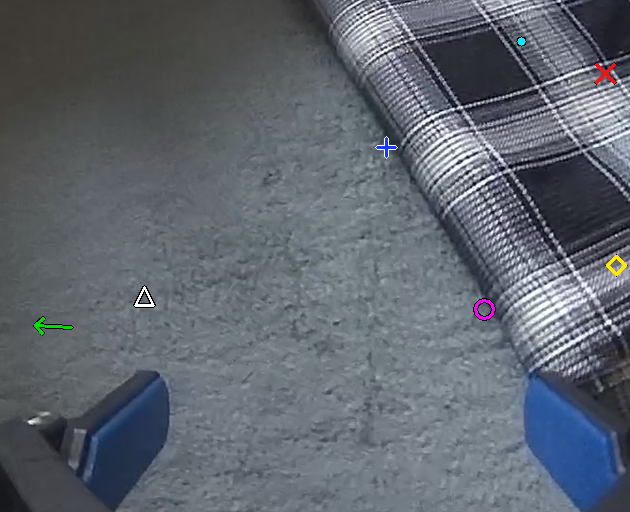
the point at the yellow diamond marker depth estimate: 187 mm.
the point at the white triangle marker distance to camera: 205 mm.
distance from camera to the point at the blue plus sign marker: 234 mm.
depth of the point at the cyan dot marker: 229 mm.
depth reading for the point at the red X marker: 225 mm.
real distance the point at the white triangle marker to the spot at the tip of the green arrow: 35 mm.
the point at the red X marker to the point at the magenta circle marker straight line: 96 mm.
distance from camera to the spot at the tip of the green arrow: 200 mm.
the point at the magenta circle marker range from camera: 203 mm.
